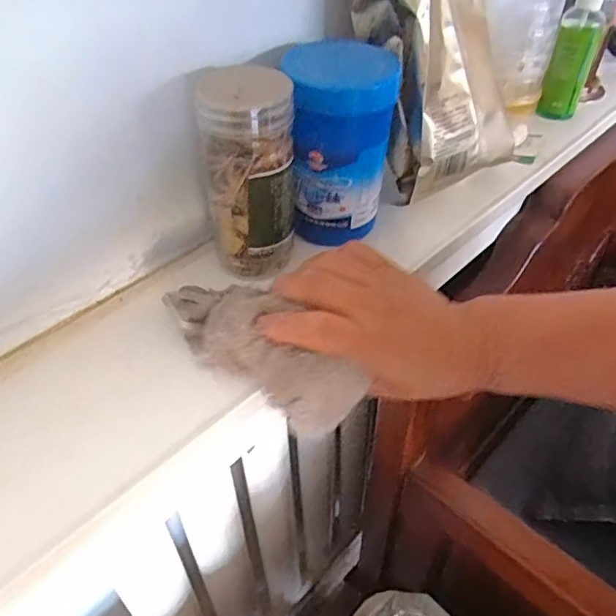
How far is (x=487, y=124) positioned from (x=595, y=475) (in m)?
0.525

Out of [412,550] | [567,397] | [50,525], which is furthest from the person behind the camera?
[412,550]

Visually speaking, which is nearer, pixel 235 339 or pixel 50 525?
pixel 50 525

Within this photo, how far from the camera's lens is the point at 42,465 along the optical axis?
1.008 feet

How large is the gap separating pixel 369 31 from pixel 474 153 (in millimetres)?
121

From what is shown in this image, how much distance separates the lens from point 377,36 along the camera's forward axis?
41.2 cm

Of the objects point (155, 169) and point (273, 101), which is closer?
point (273, 101)

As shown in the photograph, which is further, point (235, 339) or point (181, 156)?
point (181, 156)

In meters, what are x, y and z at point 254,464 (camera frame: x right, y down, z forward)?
(-0.054, 0.159, 0.573)

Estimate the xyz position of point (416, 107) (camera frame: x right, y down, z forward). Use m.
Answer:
(0.077, -0.142, 0.400)

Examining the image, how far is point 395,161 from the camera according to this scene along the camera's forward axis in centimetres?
45.1

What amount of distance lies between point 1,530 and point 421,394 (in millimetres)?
244

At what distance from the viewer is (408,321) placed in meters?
0.346

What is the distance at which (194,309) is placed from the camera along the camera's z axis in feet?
1.151

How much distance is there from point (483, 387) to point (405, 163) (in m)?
0.184

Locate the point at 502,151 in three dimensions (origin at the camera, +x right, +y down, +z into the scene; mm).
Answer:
(160, -129, 463)

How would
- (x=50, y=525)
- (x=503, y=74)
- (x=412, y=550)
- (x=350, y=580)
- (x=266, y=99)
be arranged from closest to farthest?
(x=50, y=525) → (x=266, y=99) → (x=503, y=74) → (x=412, y=550) → (x=350, y=580)

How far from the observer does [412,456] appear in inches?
21.48

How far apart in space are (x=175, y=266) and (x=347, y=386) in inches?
6.31

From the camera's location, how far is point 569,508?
0.738 m

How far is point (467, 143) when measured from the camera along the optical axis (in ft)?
1.417

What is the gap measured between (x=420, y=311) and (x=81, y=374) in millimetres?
215

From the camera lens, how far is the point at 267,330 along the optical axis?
33.3 cm
